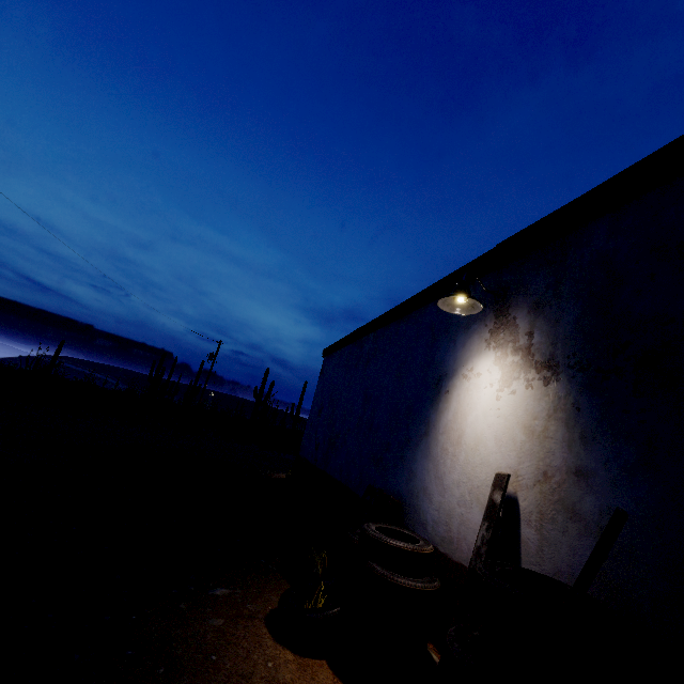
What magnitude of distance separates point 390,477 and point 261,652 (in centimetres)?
272

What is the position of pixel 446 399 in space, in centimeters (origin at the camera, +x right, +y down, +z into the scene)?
(129, 71, 425)

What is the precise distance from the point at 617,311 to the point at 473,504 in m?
2.10

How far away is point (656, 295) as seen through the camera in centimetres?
233

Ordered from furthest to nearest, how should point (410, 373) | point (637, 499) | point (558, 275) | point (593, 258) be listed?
point (410, 373), point (558, 275), point (593, 258), point (637, 499)

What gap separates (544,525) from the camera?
8.47ft

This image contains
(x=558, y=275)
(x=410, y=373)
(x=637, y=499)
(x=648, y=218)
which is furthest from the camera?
(x=410, y=373)

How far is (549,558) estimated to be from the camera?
2.47 m

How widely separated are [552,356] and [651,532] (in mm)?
1401

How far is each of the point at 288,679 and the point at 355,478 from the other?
376 cm

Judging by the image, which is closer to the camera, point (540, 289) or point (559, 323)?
point (559, 323)

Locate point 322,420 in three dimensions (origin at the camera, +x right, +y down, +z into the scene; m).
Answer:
(-0.54, 2.13, 9.27)

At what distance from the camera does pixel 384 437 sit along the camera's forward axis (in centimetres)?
551

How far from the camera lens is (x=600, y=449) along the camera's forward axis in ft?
7.79

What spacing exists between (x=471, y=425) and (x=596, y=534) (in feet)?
4.93

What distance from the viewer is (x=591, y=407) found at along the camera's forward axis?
8.26 feet

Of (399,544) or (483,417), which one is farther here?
(483,417)

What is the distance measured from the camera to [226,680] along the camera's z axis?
2.21 meters

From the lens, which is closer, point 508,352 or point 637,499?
point 637,499

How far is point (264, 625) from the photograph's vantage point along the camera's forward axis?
2.95 meters

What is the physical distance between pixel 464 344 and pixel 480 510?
6.14 ft

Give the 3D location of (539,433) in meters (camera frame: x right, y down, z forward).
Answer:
(1.65, 0.77, 2.87)

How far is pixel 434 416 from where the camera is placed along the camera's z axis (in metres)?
4.37
